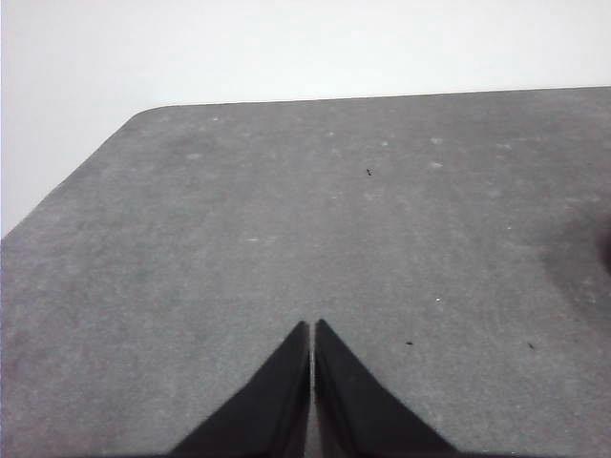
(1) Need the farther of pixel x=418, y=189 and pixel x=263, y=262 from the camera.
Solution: pixel x=418, y=189
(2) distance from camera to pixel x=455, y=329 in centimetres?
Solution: 27.7 cm
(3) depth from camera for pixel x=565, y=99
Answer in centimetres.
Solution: 64.4 cm
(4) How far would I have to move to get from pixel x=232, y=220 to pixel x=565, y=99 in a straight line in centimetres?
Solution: 54.2 cm
